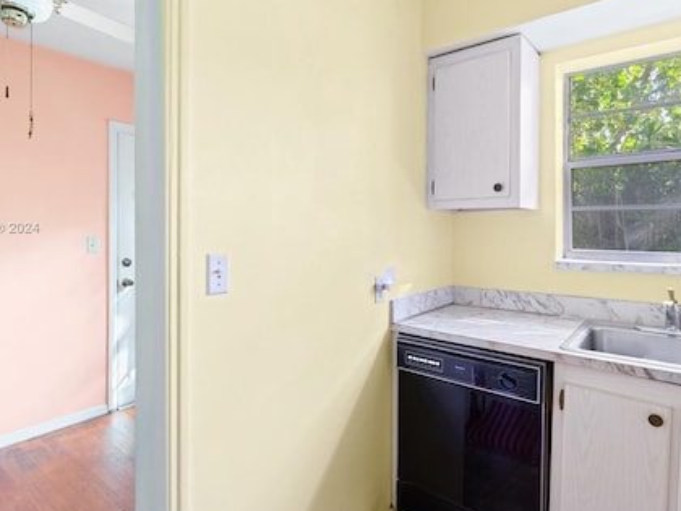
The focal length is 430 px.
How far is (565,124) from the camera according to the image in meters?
2.16

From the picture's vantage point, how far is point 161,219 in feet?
3.75

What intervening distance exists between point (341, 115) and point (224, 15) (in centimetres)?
60

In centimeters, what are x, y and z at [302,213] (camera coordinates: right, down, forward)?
(-14, -16, 155)

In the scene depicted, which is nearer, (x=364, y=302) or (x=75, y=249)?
(x=364, y=302)

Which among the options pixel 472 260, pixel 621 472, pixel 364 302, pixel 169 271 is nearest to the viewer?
pixel 169 271

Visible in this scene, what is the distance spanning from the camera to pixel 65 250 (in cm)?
302

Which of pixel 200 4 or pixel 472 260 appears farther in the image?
pixel 472 260

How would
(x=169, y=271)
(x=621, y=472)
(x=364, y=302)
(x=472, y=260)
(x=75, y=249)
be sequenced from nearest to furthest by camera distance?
1. (x=169, y=271)
2. (x=621, y=472)
3. (x=364, y=302)
4. (x=472, y=260)
5. (x=75, y=249)

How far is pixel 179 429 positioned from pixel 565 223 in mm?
1992

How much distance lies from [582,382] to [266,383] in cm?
109

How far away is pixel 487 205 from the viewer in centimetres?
203

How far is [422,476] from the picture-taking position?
193 cm

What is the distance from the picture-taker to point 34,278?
288 cm

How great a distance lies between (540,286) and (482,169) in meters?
0.70

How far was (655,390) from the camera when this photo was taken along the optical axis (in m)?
1.38

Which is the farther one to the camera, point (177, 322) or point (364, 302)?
point (364, 302)

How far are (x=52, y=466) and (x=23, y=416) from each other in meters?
0.51

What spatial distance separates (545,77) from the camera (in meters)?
2.13

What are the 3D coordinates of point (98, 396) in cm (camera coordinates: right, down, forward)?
(-178, 102, 326)

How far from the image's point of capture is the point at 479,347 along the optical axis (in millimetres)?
1705

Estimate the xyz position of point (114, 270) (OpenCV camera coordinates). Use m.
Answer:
(-1.71, 0.10, 3.28)

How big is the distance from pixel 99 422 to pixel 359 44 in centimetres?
308
